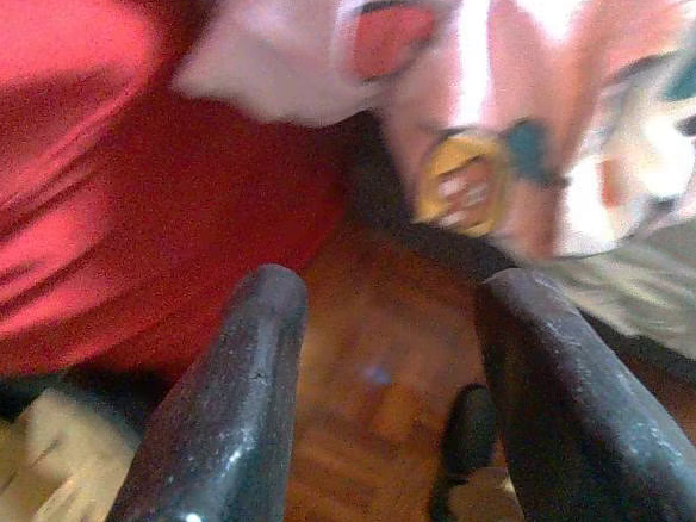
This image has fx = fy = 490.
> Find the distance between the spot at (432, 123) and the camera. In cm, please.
27.3
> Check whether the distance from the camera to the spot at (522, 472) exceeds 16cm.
Nope
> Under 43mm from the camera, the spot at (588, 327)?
Nope
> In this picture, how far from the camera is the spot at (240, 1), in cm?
20.4
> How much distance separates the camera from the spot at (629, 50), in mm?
218
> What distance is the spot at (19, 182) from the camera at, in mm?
189
